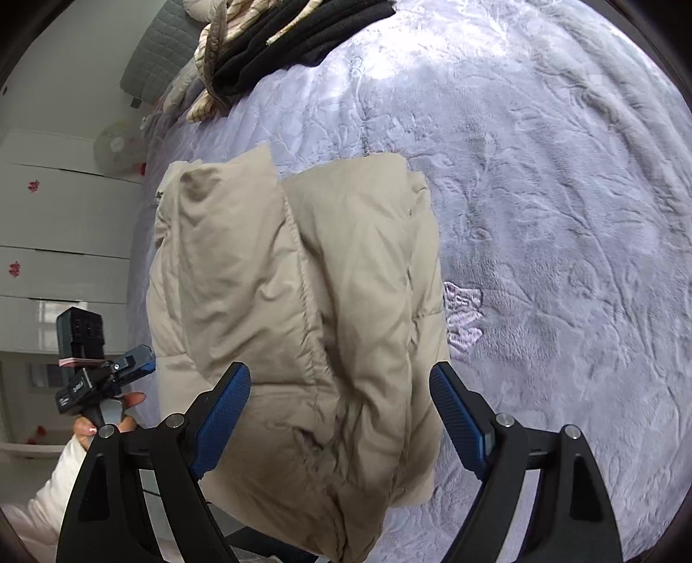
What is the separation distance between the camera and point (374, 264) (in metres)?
0.113

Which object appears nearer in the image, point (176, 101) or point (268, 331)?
point (268, 331)

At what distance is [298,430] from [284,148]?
273 mm

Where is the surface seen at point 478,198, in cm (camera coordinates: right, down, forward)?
(8.7, -6.0, 14.4)

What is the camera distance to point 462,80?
143 mm

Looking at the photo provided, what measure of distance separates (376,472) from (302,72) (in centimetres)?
44.2

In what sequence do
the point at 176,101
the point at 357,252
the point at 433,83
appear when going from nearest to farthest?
the point at 357,252, the point at 433,83, the point at 176,101

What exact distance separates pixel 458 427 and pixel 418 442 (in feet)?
0.169

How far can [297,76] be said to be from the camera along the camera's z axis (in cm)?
28.0

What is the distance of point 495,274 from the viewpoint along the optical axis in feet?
0.443

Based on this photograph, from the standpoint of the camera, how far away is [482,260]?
0.141 metres

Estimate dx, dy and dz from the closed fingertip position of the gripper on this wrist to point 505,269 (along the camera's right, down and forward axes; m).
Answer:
(0.094, -0.050, 0.003)

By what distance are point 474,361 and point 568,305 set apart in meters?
0.066

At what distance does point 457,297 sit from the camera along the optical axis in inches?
5.99

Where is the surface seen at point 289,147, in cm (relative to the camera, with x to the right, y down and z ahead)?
(-5.7, -15.9, 25.6)

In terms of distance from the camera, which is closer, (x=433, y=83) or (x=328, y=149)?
(x=433, y=83)

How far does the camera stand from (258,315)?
12.7 centimetres

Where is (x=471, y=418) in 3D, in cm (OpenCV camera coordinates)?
(4.1, 4.0, 7.0)

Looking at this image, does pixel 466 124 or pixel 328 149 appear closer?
pixel 466 124

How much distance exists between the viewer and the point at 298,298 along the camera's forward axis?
12.5cm

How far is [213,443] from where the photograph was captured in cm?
6.9

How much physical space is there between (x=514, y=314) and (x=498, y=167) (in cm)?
9.2

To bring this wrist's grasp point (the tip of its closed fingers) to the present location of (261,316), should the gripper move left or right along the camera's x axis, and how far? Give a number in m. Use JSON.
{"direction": "left", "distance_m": 0.040}

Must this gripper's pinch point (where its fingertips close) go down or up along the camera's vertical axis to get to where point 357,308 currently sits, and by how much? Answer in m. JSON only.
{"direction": "up", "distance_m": 0.030}

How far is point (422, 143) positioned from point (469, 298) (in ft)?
0.387

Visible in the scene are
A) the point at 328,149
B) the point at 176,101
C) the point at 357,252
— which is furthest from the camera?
the point at 176,101

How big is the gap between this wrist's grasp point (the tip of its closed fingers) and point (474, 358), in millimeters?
77
